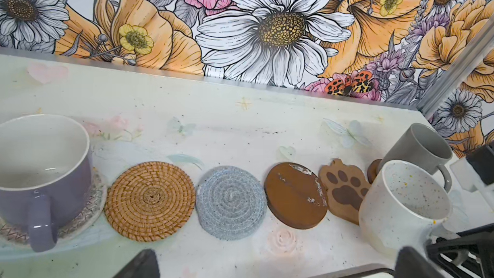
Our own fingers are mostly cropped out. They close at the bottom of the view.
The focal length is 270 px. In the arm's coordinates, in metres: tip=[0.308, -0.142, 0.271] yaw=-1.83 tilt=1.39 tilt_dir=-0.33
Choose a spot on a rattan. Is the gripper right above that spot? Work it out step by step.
Rattan: pixel (150, 200)
Where the gripper would land: below the picture
Gap right in the picture ≈ -0.082 m
Gap up in the picture ≈ 0.173 m
Picture right, in the arm's axes = (cos(yaw), sin(yaw)) = (cos(-1.83), sin(-1.83)) = (-0.256, -0.967)
Picture up, in the arm's axes = (-sin(yaw), cos(yaw)) = (0.967, -0.256)
Move = gap right × picture right + gap up × picture up = -0.082 × (-0.256, -0.967) + 0.173 × (0.967, -0.256) = (0.188, 0.035) m
New position = tip + move = (0.308, -0.142) + (0.188, 0.035) = (0.496, -0.107) m
Distance to move = √(0.188² + 0.035²) = 0.191 m
Lined up (within 0.02 m)? 0.191 ≥ 0.02, so no
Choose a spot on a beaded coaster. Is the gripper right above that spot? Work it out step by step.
Beaded coaster: pixel (90, 208)
Where the gripper would land: below the picture
Gap right in the picture ≈ -0.140 m
Gap up in the picture ≈ 0.147 m
Picture right, in the arm's axes = (cos(yaw), sin(yaw)) = (cos(-1.83), sin(-1.83)) = (-0.256, -0.967)
Picture up, in the arm's axes = (-sin(yaw), cos(yaw)) = (0.967, -0.256)
Move = gap right × picture right + gap up × picture up = -0.140 × (-0.256, -0.967) + 0.147 × (0.967, -0.256) = (0.178, 0.098) m
New position = tip + move = (0.308, -0.142) + (0.178, 0.098) = (0.486, -0.044) m
Distance to move = √(0.178² + 0.098²) = 0.203 m
Lined up (within 0.02 m)? 0.203 ≥ 0.02, so no
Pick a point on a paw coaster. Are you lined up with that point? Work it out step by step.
Paw coaster: pixel (343, 189)
Where the gripper would land: below the picture
Gap right in the picture ≈ 0.220 m
Gap up in the picture ≈ 0.261 m
Picture right, in the arm's axes = (cos(yaw), sin(yaw)) = (cos(-1.83), sin(-1.83)) = (-0.256, -0.967)
Picture up, in the arm's axes = (-sin(yaw), cos(yaw)) = (0.967, -0.256)
Move = gap right × picture right + gap up × picture up = 0.220 × (-0.256, -0.967) + 0.261 × (0.967, -0.256) = (0.196, -0.280) m
New position = tip + move = (0.308, -0.142) + (0.196, -0.280) = (0.504, -0.422) m
Distance to move = √(0.196² + (-0.280)²) = 0.342 m
Lined up (within 0.02 m)? 0.342 ≥ 0.02, so no
